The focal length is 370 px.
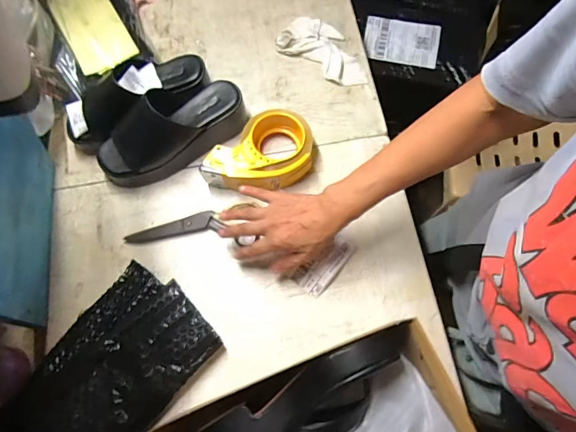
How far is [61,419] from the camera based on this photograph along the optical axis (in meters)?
0.451

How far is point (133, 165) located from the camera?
537mm

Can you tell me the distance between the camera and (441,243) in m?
0.582

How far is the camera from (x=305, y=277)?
533 millimetres

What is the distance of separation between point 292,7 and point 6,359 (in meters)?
0.701

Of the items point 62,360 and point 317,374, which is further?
point 62,360

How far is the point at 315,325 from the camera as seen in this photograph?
520 millimetres

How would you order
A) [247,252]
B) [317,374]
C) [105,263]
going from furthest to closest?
[105,263] > [247,252] > [317,374]

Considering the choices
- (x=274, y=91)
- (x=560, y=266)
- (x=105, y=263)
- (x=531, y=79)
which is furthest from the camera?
(x=274, y=91)

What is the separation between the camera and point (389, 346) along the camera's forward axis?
40.3 centimetres

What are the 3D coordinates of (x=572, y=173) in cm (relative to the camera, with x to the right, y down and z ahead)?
(16.7, -2.5, 22.0)

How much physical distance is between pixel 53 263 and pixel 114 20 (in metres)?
0.400

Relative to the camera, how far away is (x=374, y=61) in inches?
30.18

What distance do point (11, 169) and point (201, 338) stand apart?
0.984 feet

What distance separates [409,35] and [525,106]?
578 millimetres

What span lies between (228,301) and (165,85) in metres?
0.336

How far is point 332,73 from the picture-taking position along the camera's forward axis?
0.627 meters

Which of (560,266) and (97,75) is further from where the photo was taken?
(97,75)

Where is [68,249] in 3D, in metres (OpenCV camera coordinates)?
(-0.331, 0.050, 0.563)

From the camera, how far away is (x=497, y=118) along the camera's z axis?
348mm

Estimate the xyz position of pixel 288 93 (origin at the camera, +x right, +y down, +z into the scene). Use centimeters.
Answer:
(0.1, -20.6, 62.9)

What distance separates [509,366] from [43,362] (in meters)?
0.556

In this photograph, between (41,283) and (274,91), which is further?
(274,91)
